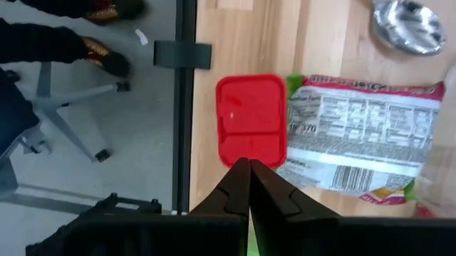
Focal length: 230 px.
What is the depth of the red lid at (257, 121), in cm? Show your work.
True span ≈ 4.7 cm
Edge pixels: (216, 121), (286, 121)
Span in pixels = 286 − 216 = 70 px
Distance from the camera = focal length × true span / span in pixels = 230 × 4.7 / 70 = 15.4 cm
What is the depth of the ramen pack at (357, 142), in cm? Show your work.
True span ≈ 9.6 cm
Edge pixels: (349, 193), (368, 82)
Span in pixels = √((368 − 349)² + (193 − 82)²) = 113 px
Distance from the camera = focal length × true span / span in pixels = 230 × 9.6 / 113 = 19.5 cm
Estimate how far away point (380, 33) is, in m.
0.196
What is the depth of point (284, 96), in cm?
15.0
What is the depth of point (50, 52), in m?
0.857
